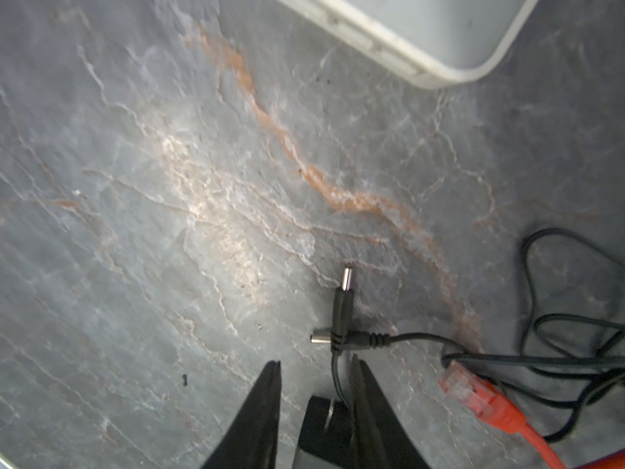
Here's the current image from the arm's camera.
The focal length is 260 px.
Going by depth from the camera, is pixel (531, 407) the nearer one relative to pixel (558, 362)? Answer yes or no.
no
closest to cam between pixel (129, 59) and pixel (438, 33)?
Pixel (438, 33), by the look of it.
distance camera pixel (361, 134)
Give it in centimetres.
9.3 cm or so.
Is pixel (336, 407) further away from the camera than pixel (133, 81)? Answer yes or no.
yes
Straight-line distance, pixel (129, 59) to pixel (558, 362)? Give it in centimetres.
I'd say 20.2 cm.
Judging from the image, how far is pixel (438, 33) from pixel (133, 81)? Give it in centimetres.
I'd say 9.8 cm.
